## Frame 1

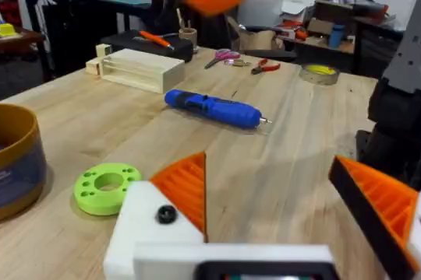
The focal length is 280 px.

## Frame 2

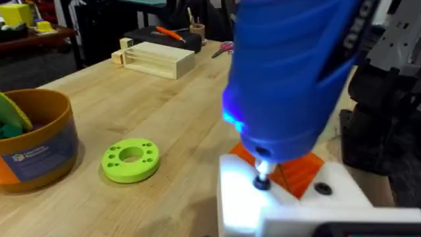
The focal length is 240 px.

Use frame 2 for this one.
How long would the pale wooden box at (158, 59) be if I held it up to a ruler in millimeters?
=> 216
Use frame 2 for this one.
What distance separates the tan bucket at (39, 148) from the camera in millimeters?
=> 303
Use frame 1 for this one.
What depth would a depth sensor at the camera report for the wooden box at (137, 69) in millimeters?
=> 684
